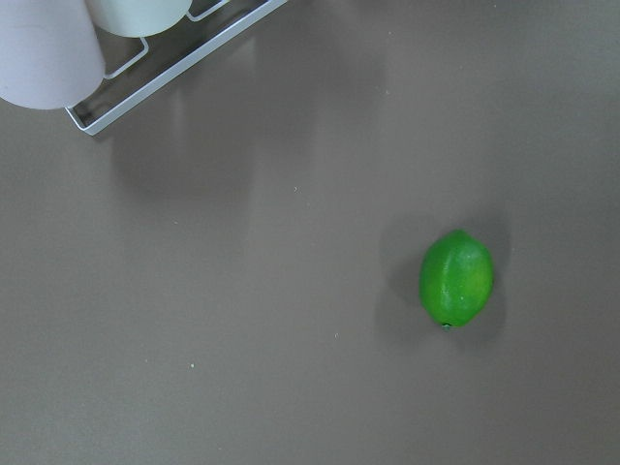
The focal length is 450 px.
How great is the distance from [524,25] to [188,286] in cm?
35.5

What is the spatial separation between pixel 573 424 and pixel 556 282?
11.1 cm

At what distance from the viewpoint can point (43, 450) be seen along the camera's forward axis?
362mm

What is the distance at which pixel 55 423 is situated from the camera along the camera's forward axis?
0.36 meters

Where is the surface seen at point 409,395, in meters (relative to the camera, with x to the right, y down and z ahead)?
(0.078, 0.127, 0.357)

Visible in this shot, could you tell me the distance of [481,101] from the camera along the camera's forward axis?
0.37 m

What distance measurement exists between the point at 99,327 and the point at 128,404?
66mm

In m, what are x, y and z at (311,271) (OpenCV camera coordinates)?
(0.001, 0.030, 0.367)

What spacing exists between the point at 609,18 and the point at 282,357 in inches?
15.46

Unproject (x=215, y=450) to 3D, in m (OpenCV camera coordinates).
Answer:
(-0.075, 0.171, 0.358)

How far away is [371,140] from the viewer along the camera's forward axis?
374mm

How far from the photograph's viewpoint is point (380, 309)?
1.192 feet

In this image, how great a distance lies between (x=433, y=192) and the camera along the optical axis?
369mm

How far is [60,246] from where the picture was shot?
1.232 ft

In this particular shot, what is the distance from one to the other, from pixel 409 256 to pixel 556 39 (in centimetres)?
22.1

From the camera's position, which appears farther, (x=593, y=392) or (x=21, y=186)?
(x=21, y=186)

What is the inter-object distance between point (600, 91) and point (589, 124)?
30 mm

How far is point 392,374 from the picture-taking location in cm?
35.8

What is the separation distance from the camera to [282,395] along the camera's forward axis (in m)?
0.36
